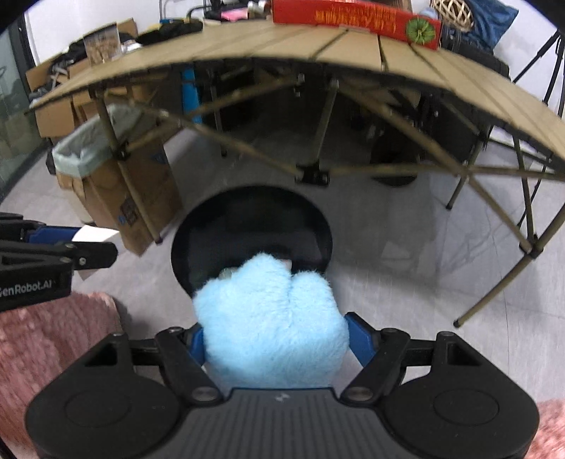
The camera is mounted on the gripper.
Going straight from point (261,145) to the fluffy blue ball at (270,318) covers 95.7 centimetres.
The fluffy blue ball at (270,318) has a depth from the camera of 10.9 centimetres.
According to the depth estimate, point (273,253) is 53.7 centimetres from the camera.
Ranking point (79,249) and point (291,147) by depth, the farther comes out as point (291,147).
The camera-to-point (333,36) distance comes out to 27.2 centimetres.
